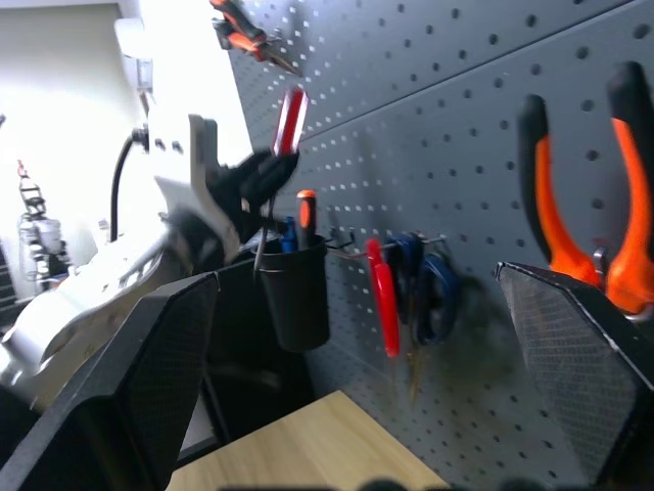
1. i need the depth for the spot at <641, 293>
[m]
About 0.162m.
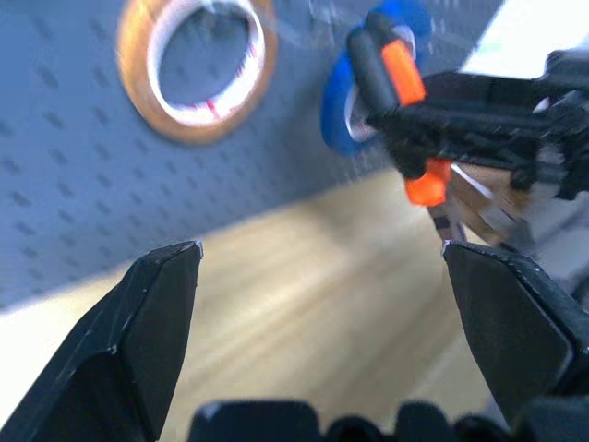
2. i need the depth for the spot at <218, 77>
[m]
About 0.245m.
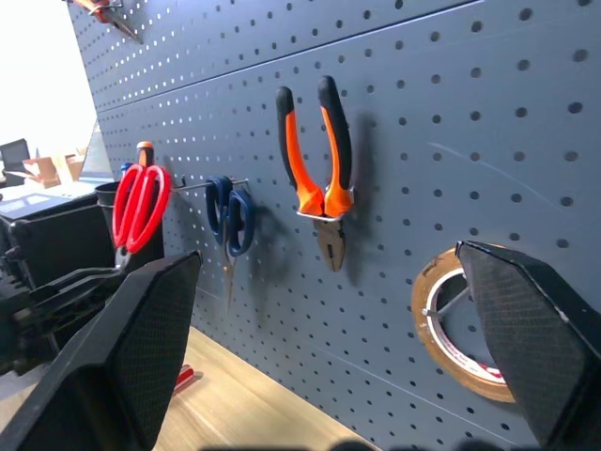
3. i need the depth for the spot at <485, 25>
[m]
About 0.190m.
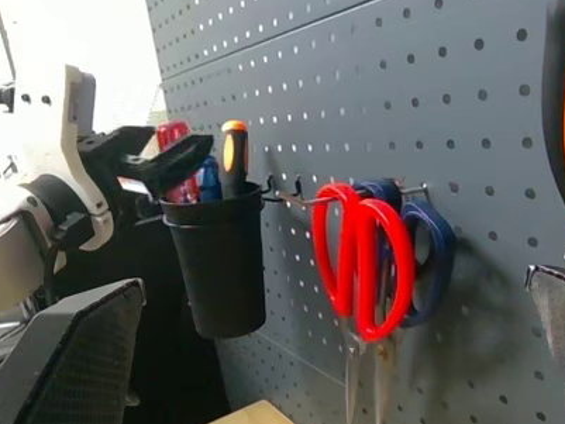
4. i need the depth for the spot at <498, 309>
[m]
About 0.295m.
